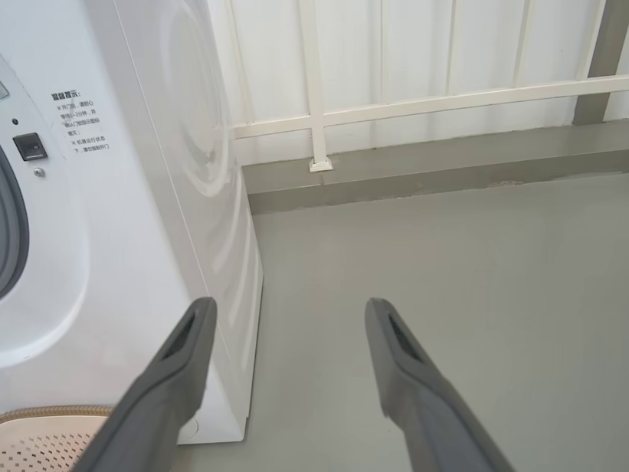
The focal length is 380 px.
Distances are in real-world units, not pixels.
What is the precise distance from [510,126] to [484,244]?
586 millimetres

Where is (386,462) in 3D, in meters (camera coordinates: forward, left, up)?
(0.490, -0.093, -0.297)

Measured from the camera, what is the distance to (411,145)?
1.24 metres

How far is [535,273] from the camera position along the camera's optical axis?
2.518 ft

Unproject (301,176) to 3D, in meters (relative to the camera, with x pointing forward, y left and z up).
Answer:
(1.119, 0.041, 0.174)

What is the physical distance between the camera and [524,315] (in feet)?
2.23

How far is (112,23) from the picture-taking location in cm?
26.3

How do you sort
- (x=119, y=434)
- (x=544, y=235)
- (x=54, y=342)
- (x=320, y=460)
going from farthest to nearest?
1. (x=544, y=235)
2. (x=320, y=460)
3. (x=54, y=342)
4. (x=119, y=434)

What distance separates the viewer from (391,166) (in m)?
1.12

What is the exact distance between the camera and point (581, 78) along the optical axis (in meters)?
1.12

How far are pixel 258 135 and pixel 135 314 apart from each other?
0.79 m

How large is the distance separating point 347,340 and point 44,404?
46.9cm

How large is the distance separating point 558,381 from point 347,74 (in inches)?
35.20

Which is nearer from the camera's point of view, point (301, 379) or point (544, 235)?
point (301, 379)

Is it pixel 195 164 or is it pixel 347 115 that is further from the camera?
pixel 347 115

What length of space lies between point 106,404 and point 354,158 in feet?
3.13

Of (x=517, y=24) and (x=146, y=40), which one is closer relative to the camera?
(x=146, y=40)

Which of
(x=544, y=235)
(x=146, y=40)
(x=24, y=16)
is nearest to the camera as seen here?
(x=24, y=16)

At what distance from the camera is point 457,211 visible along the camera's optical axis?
0.99 metres

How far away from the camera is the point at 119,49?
27.2 centimetres

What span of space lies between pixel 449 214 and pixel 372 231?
19.9 cm

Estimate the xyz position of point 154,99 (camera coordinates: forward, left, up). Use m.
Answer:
(0.328, 0.144, 0.123)

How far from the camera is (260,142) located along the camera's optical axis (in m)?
1.16
